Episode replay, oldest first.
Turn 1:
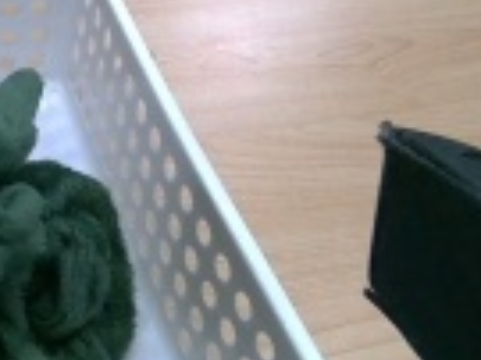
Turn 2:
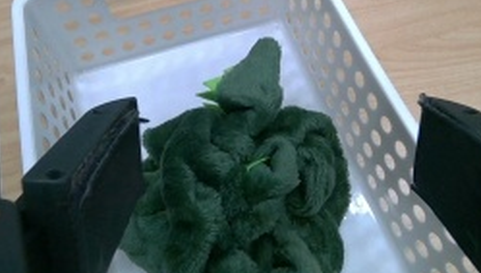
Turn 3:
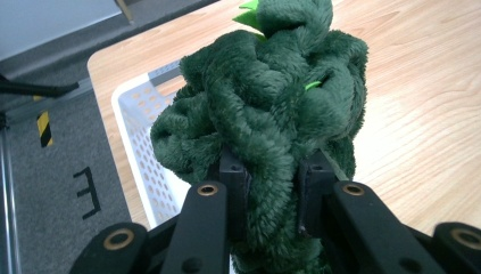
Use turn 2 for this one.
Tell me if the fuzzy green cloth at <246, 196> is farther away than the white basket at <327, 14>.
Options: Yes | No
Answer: No
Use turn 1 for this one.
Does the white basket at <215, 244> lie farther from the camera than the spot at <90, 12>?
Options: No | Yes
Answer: No
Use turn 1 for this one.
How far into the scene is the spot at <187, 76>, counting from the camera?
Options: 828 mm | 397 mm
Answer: 397 mm
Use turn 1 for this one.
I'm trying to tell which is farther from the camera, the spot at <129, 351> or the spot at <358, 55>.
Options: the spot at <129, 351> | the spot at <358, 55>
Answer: the spot at <358, 55>
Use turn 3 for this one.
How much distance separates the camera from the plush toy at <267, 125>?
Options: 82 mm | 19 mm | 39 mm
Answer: 82 mm
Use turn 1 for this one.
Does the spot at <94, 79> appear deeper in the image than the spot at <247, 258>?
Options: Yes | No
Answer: Yes
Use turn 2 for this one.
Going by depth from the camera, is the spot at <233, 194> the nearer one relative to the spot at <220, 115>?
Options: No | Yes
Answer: Yes
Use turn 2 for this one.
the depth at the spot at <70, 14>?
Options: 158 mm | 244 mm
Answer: 244 mm
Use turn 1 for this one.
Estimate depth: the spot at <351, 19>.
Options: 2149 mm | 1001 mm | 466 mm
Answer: 466 mm
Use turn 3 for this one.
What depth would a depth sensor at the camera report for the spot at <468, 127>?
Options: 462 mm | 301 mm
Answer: 301 mm
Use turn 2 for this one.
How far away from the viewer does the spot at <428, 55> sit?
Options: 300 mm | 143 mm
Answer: 300 mm
